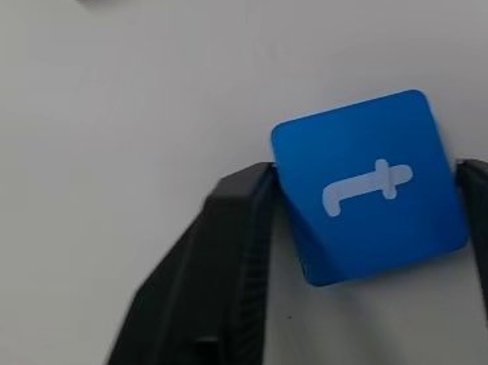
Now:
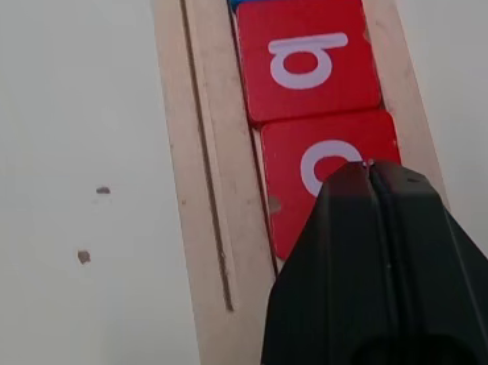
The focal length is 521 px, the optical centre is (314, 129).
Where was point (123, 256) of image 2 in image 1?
out of view
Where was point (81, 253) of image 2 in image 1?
out of view
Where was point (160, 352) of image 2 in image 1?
out of view
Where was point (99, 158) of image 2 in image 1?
out of view
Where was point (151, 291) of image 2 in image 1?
out of view
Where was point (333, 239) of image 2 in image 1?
on the gripper
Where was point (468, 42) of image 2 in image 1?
out of view
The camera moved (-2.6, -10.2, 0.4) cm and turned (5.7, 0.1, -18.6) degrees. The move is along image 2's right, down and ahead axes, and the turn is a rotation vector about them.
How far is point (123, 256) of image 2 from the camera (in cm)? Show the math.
Same point in image 1: out of view, so can't triangulate
Estimated depth ≈ 12.6 cm
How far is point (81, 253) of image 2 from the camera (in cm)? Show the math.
Same point in image 1: out of view, so can't triangulate
Estimated depth ≈ 12.6 cm
